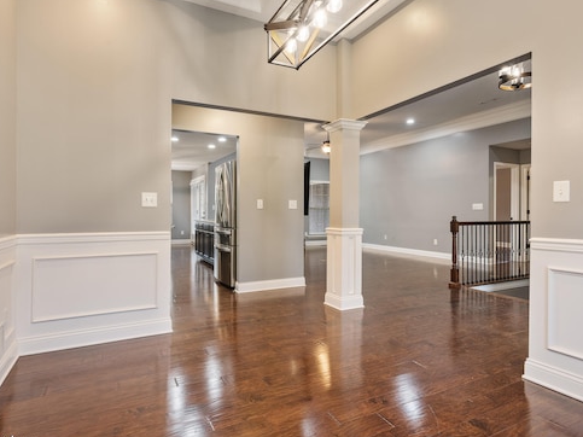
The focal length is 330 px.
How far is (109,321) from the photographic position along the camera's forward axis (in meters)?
2.79

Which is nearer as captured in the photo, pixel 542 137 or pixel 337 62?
pixel 542 137

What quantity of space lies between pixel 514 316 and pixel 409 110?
4.17 m

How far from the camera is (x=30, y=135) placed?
2475mm

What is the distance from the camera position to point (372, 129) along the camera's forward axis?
800 cm

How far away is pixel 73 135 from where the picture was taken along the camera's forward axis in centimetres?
261

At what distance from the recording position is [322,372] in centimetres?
230

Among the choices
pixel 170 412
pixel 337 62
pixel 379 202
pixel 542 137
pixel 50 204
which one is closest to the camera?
pixel 170 412

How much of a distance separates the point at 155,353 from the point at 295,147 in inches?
128

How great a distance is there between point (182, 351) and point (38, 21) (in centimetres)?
281

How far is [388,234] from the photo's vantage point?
30.1 feet

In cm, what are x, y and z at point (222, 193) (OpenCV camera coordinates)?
(-106, -39, 504)

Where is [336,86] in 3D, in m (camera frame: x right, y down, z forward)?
(0.51, -1.53, 3.81)

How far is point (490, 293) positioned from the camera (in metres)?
4.58

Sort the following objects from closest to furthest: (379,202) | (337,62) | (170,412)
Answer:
(170,412)
(337,62)
(379,202)

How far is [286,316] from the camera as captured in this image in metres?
3.49

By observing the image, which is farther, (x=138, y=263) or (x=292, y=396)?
(x=138, y=263)

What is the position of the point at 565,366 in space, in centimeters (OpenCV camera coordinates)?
(164, 88, 209)

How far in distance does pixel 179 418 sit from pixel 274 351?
3.16ft

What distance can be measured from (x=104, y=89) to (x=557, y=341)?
374 cm

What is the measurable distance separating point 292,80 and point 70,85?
2076 millimetres

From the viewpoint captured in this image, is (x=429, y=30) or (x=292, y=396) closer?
(x=292, y=396)

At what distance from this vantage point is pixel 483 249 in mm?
6534
